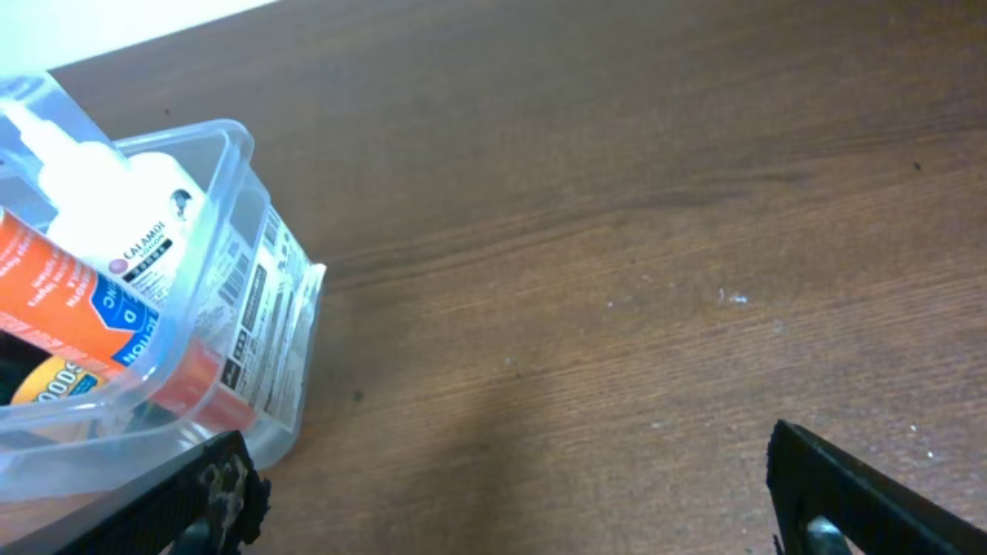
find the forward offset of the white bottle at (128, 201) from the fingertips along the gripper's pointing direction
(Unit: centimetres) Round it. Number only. 12
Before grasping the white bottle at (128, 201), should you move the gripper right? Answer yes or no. No
